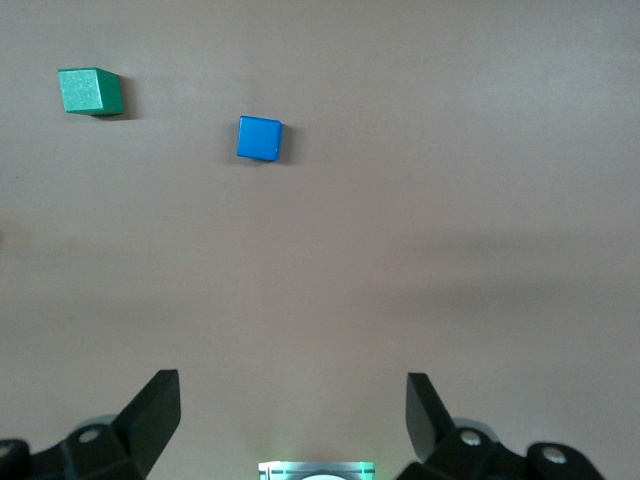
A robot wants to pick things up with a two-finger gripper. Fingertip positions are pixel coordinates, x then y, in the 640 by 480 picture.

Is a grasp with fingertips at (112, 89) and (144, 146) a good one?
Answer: No

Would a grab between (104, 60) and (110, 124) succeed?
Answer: Yes

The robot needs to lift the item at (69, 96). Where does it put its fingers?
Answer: [[79, 62], [110, 123]]

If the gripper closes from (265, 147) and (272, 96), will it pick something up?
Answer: No

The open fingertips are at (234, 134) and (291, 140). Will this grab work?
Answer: Yes

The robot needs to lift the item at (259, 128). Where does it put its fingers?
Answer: [[235, 135], [290, 143]]

